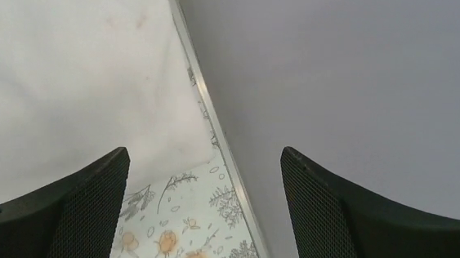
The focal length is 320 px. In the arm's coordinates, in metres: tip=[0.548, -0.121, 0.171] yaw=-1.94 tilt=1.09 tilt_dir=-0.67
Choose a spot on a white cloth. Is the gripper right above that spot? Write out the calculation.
White cloth: pixel (65, 66)
Going straight down, the gripper lands at: (121, 155)
Error right in the picture ≈ -0.050 m
Error up in the picture ≈ 0.075 m
Picture right, in the arm's axes = (cos(yaw), sin(yaw)) = (cos(-1.94), sin(-1.94)) = (-0.361, -0.933)
Picture up, in the arm's axes = (-sin(yaw), cos(yaw)) = (0.933, -0.361)
Move = error right × picture right + error up × picture up = -0.050 × (-0.361, -0.933) + 0.075 × (0.933, -0.361) = (0.088, 0.020) m
Goal = tip + move = (0.548, -0.121) + (0.088, 0.020) = (0.636, -0.101) m
Length of the move = √(0.088² + 0.020²) = 0.090 m
Lined up (within 0.02 m)? 0.090 ≥ 0.02, so no
